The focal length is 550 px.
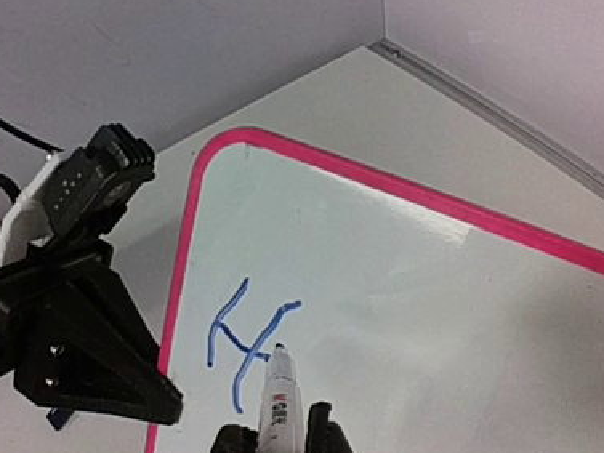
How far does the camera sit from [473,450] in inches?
7.23

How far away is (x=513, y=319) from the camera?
0.556 feet

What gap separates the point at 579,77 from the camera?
49.2 centimetres

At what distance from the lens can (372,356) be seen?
0.649ft

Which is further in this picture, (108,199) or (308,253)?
(108,199)

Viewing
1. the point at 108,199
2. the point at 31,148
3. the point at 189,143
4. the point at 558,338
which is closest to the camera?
the point at 558,338

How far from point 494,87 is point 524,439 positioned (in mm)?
513

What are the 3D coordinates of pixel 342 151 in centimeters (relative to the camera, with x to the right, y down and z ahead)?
(4.2, -7.9, 57.7)

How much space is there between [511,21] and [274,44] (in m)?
0.277

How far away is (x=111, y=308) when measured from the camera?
0.850 feet

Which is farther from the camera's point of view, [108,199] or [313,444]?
[108,199]

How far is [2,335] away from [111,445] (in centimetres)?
21.4

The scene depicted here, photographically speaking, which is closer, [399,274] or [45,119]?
[399,274]

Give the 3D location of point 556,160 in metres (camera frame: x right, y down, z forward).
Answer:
(0.274, -0.065, 0.548)

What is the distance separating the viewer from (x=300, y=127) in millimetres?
612

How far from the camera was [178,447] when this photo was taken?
0.824 feet

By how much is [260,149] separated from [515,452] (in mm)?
143

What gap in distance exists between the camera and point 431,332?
18.5 centimetres

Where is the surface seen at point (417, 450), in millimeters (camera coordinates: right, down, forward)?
(44, 85, 195)

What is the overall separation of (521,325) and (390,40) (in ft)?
2.050

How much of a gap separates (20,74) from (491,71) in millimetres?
513

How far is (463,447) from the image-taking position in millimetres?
185

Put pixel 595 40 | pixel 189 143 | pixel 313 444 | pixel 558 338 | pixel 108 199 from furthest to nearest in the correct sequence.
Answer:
pixel 189 143 > pixel 595 40 > pixel 108 199 > pixel 558 338 > pixel 313 444
